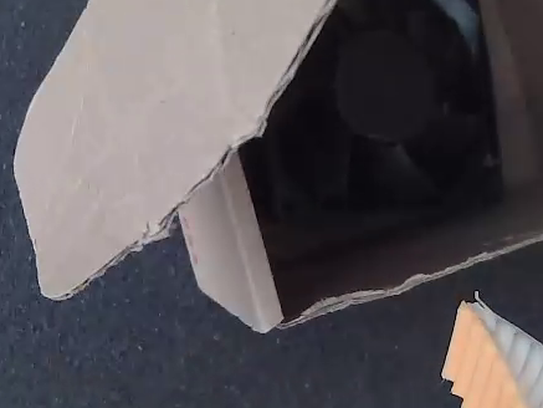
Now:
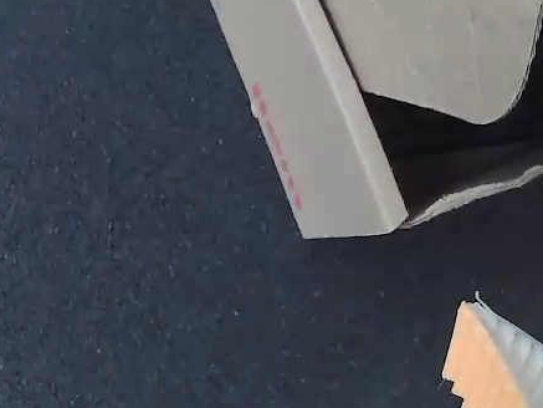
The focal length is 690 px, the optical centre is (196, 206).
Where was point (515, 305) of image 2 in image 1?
[407, 362]
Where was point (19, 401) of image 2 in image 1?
out of view
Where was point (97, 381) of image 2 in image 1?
[9, 397]
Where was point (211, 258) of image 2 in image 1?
[121, 296]
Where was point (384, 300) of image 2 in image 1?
[280, 348]
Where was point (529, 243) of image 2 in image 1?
[429, 306]
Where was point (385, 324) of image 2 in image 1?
[279, 369]
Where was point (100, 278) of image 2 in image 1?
[17, 304]
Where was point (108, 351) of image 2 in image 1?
[21, 371]
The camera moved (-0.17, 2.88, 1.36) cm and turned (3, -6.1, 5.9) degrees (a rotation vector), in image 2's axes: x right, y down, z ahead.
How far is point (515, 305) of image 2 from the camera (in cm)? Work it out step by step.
Same point in image 1: (407, 362)
Lens distortion: too large to triangulate
Estimated depth ≈ 23.5 cm
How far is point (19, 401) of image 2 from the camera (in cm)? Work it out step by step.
Same point in image 1: out of view, so can't triangulate
Estimated depth ≈ 22.1 cm
